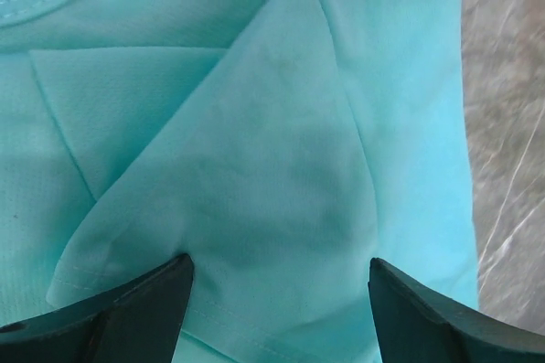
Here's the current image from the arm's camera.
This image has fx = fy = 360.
Operator: Are the gripper fingertips closer than 4 inches to the folded-in sleeve seen at (274, 165)?
Robot: Yes
